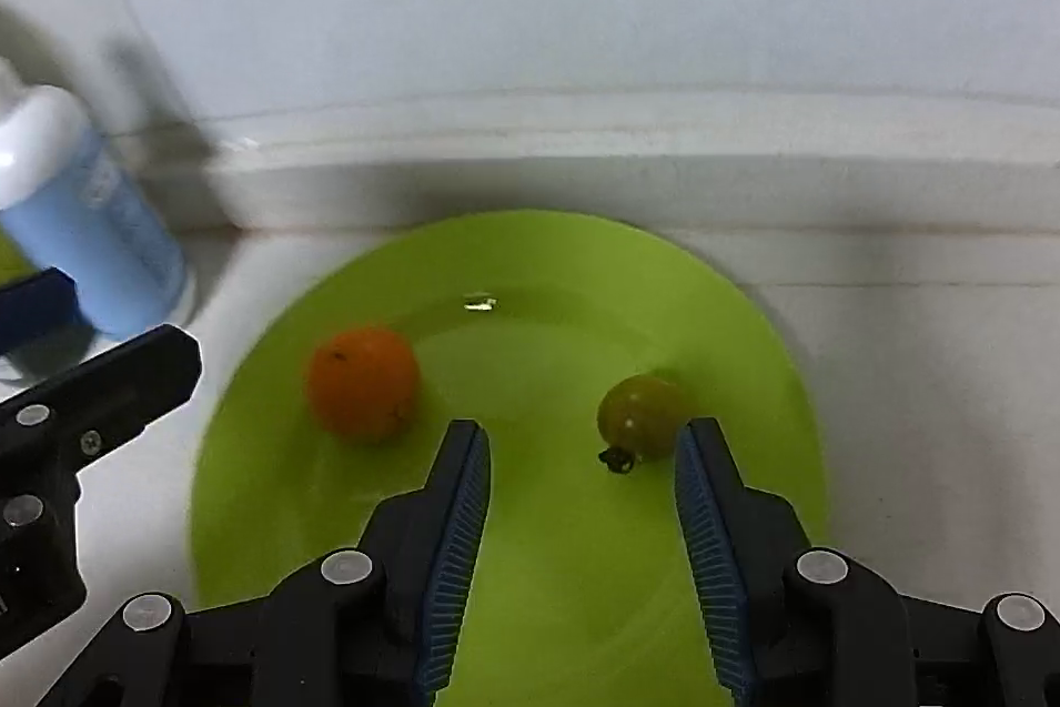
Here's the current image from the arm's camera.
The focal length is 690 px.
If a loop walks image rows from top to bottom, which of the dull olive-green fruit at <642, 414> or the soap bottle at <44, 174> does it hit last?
the dull olive-green fruit
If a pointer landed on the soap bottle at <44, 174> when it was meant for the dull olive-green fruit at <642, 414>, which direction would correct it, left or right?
right
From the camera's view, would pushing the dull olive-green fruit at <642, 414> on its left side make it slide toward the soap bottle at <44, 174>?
no
